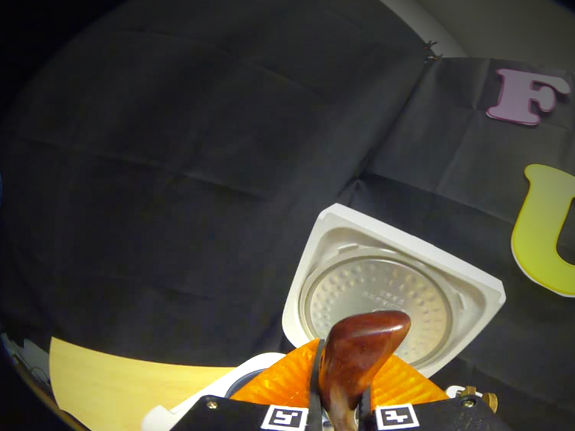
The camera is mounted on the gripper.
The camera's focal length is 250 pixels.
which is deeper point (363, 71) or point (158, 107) point (363, 71)
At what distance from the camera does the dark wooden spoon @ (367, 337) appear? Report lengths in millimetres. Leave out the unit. 70
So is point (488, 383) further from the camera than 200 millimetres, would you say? Yes
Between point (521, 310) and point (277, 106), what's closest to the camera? point (521, 310)
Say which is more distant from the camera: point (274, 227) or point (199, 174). point (274, 227)
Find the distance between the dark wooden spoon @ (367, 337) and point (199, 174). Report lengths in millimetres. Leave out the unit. 622
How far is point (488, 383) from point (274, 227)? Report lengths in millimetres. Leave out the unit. 718
